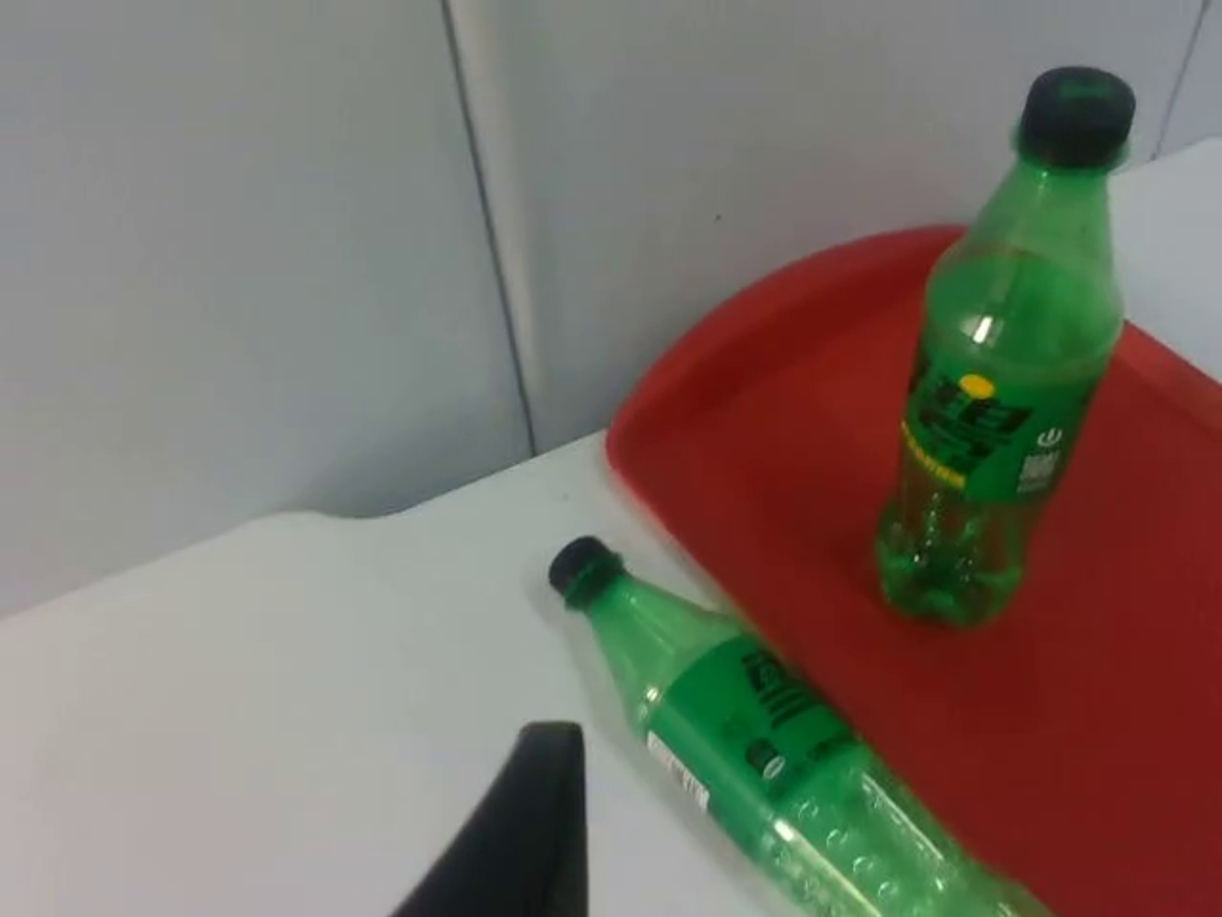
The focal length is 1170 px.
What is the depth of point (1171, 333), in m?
0.598
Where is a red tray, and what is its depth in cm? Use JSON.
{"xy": [1058, 730], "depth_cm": 46.2}
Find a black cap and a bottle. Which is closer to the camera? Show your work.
Black cap: at (1075, 125), depth ≈ 32.2 cm
Bottle: at (1024, 314), depth ≈ 36.2 cm
Comparison: 32.2 < 36.2
Answer: black cap
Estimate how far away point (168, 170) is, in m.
0.413
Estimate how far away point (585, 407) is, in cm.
60.5
